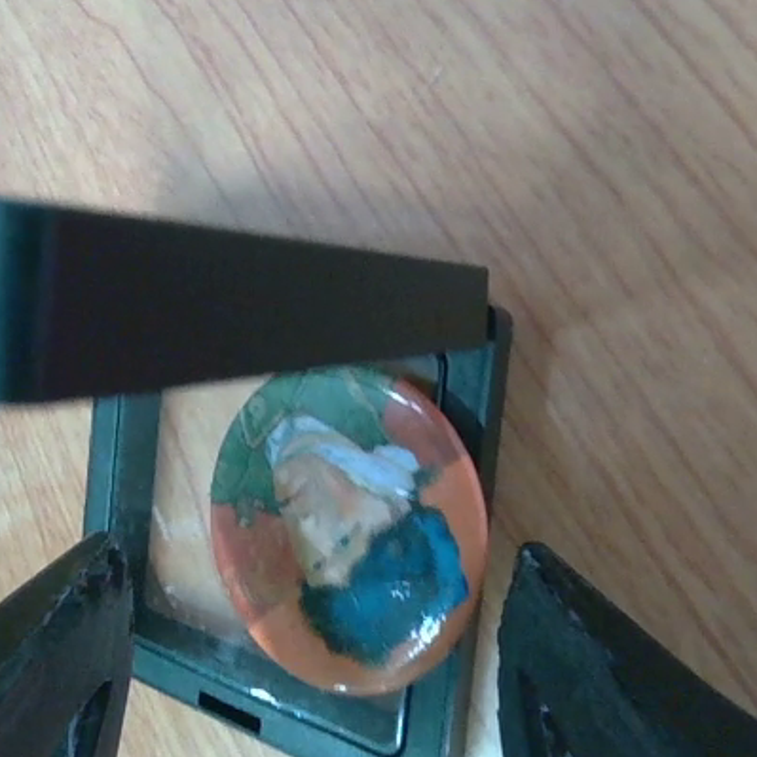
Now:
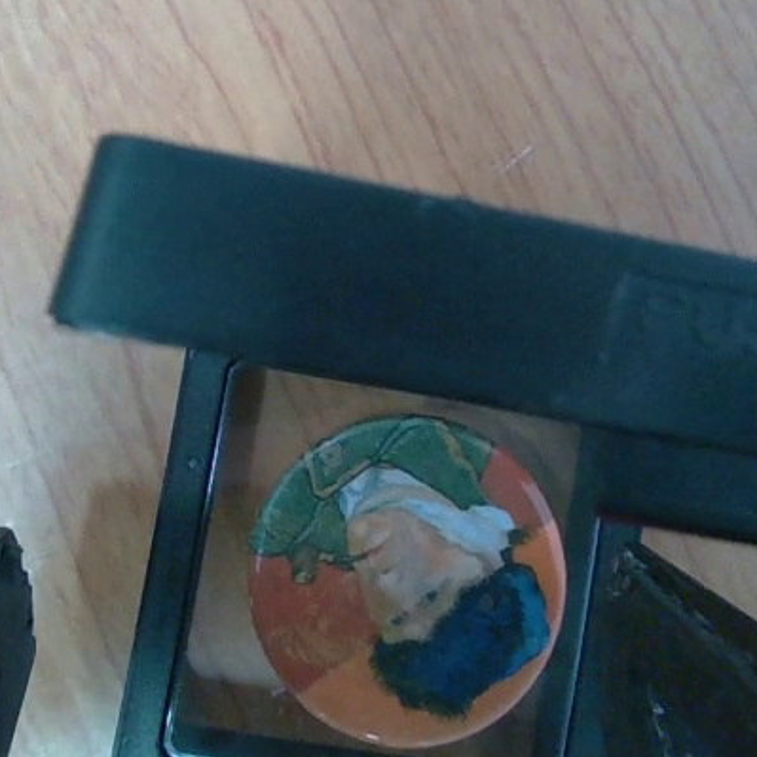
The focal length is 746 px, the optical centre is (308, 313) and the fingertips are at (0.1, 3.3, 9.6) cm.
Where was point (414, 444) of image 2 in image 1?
[321, 390]
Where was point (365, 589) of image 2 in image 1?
[290, 533]
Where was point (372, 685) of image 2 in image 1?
[303, 627]
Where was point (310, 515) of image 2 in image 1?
[245, 464]
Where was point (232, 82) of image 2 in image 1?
[183, 108]
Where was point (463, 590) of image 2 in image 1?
[373, 536]
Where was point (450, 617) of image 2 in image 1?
[363, 563]
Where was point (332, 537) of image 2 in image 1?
[262, 484]
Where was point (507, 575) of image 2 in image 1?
[415, 520]
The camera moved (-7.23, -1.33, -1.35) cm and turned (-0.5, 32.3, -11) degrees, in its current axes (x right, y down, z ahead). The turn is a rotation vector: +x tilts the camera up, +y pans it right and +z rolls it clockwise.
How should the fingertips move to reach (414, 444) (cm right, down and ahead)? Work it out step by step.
Same point in image 1: (321, 390)
Lens distortion: small
With the camera's turn undone = (321, 390) rotated by (0.5, -32.3, 11) degrees = (-161, 351)
Shift in x = -161 - 414 = -575 px
Pixels from centre = -161 - 308 = -469 px
Depth = (focal length * move right - pixels from centre * move ahead) / shift = (746 * (-7.23) - (-469) * (-1.35)) / (-575) = (-5393.58 - 633.15) / (-575) = -6026.73 / (-575) = 10.5 cm
Right of the camera = (x - centre x) * depth / focal length = (414 - 308) * 10.5 / 746 = 1.5 cm
Down from the camera = (y - centre y) * depth / focal length = (444 - 313) * 10.5 / 746 = 1.8 cm
Offset = (right, down, depth) - fingertips = (1.5, 1.8, 10.5) - (0.1, 3.3, 9.6) = (1.4, -1.5, 0.9) cm
If I closed now, would that point be between the fingertips? maybe
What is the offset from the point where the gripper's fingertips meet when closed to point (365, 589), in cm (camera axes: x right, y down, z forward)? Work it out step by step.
Same point in image 1: (290, 533)
Lens distortion: small
With the camera's turn undone = (290, 533) rotated by (0.5, -32.3, 11) degrees = (-242, 517)
Shift in x = -242 - 365 = -607 px
Pixels from centre = -242 - 308 = -550 px
Depth = (focal length * move right - pixels from centre * move ahead) / shift = (746 * (-7.23) - (-550) * (-1.35)) / (-607) = (-5393.58 - 742.5) / (-607) = -6136.08 / (-607) = 10.1 cm
Right of the camera = (x - centre x) * depth / focal length = (365 - 308) * 10.1 / 746 = 0.8 cm
Down from the camera = (y - centre y) * depth / focal length = (589 - 313) * 10.1 / 746 = 3.7 cm
Offset = (right, down, depth) - fingertips = (0.8, 3.7, 10.1) - (0.1, 3.3, 9.6) = (0.7, 0.4, 0.5) cm
If I closed now, would that point be between the fingertips? yes
